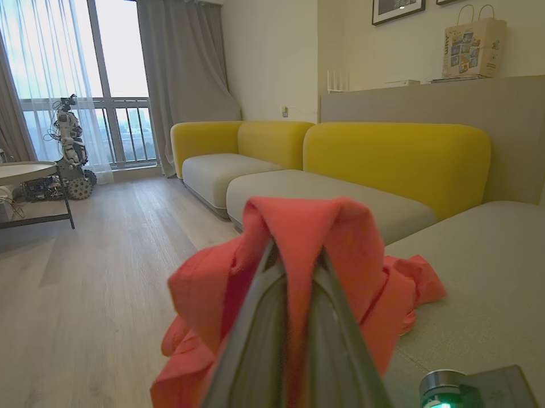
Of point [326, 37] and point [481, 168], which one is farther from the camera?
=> point [326, 37]
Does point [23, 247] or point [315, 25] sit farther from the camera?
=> point [315, 25]
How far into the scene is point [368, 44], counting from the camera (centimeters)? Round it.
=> 204 centimeters
